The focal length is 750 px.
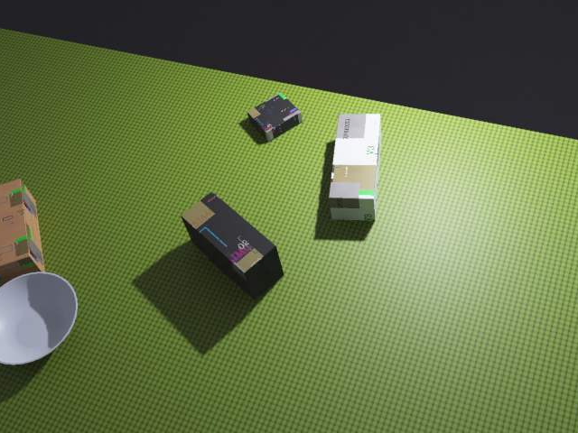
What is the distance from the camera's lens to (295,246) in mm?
1321

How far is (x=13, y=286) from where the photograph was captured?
4.301 ft

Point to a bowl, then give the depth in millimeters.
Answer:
(27, 318), 1307 millimeters

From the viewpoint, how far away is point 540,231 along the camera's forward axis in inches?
50.04

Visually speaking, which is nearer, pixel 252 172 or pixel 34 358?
pixel 34 358

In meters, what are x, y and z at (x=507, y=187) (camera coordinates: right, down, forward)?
(0.388, -0.052, 1.332)

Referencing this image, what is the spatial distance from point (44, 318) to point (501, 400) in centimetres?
76.8

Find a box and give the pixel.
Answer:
(356, 168)

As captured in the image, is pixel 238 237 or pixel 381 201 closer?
pixel 238 237

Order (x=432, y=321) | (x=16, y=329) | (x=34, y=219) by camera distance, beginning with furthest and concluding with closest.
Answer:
1. (x=34, y=219)
2. (x=16, y=329)
3. (x=432, y=321)

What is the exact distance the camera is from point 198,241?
130.0cm

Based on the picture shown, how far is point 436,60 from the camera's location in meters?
2.64

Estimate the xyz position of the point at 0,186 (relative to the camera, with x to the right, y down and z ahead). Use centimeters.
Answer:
(-53.8, -5.6, 140.3)

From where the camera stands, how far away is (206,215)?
4.167 feet

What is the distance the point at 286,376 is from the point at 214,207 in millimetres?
310

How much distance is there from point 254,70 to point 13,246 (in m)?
1.58

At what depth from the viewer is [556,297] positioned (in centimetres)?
119.8

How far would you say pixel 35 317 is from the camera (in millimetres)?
1305

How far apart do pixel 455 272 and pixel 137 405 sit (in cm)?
55.9
